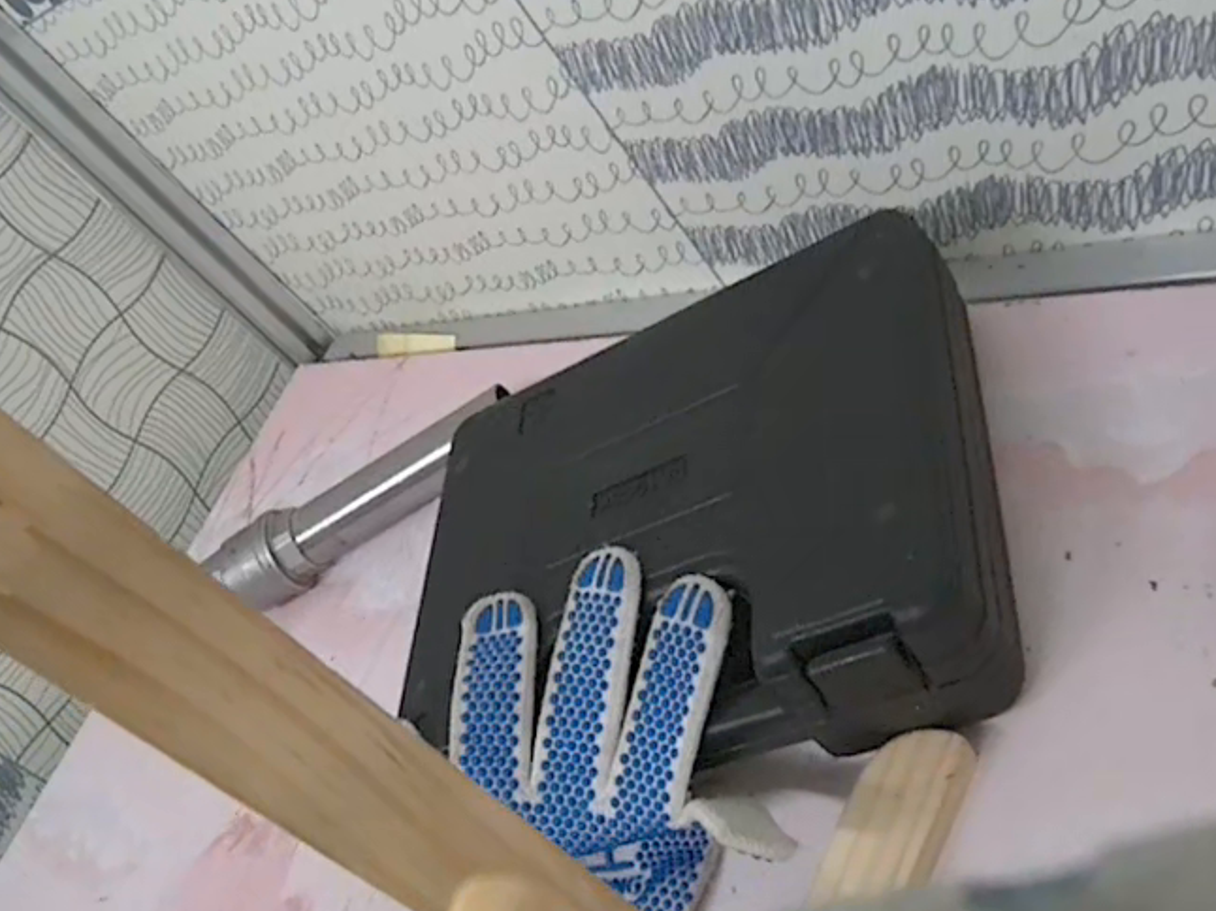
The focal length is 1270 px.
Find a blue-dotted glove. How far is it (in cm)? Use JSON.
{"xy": [601, 776], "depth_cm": 43.3}
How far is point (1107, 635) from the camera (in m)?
0.400
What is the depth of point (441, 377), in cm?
76.3
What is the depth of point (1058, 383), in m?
0.470
